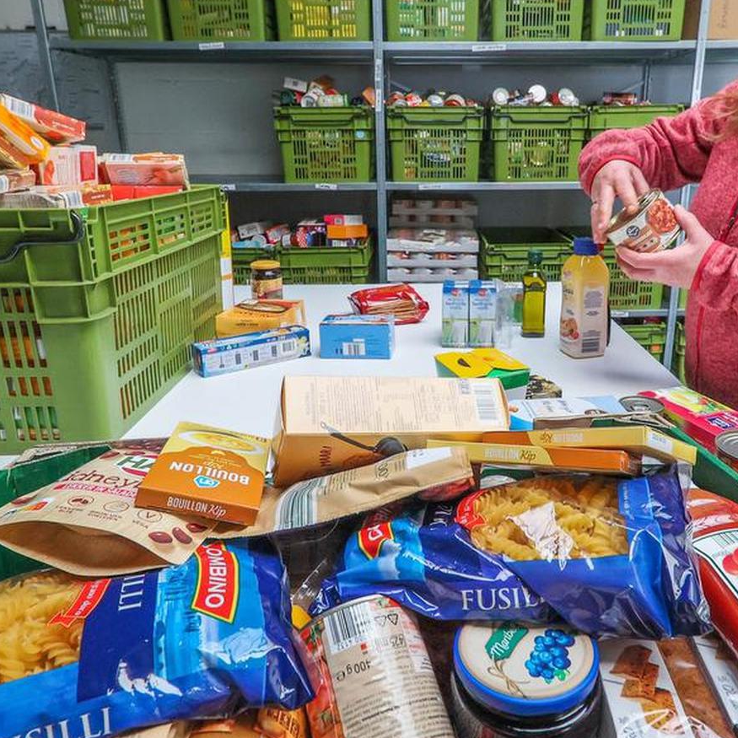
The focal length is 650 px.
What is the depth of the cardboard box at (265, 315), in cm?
131.3
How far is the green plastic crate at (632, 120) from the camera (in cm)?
255.5
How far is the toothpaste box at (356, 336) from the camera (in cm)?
125.9
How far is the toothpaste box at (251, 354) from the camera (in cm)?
124.2
